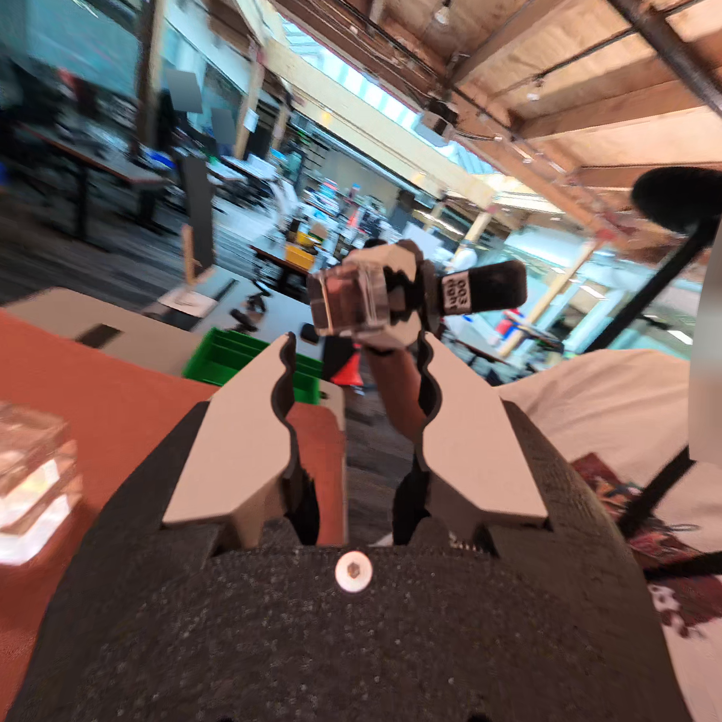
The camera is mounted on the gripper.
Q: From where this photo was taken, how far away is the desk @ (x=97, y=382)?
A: 0.23 metres
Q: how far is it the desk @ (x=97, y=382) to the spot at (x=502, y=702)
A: 0.30 metres
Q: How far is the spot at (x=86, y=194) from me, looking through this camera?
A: 2.66 metres
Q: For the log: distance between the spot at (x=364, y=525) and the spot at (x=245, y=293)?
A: 1.54 metres
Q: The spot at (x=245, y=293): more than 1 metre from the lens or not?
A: yes
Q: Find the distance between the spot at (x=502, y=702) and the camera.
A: 0.04 metres
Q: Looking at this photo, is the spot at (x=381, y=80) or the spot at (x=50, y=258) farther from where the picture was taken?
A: the spot at (x=381, y=80)
